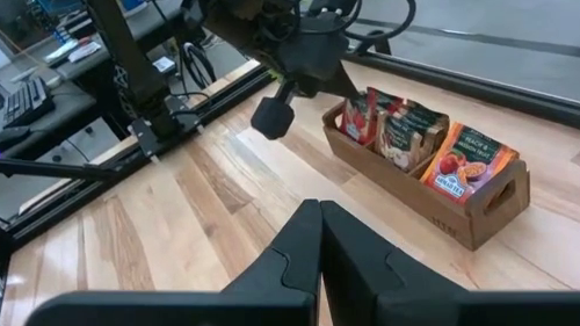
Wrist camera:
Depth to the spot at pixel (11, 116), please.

Relative to the camera, the spot at pixel (11, 116) sits at a depth of 43.0 inches.

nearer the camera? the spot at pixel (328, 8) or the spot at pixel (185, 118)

Out of the spot at pixel (328, 8) and the spot at pixel (185, 118), closest to the camera is the spot at pixel (328, 8).

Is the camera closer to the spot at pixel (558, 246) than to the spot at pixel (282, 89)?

Yes.

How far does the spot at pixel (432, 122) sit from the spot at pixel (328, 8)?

The spot at pixel (328, 8) and the spot at pixel (432, 122) are 6.6 inches apart.

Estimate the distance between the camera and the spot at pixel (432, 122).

The depth of the spot at pixel (432, 122) is 16.2 inches.

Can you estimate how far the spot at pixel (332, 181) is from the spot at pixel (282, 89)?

In the real scene, the spot at pixel (282, 89) and the spot at pixel (332, 181) are separated by 6.1 inches, point to point.

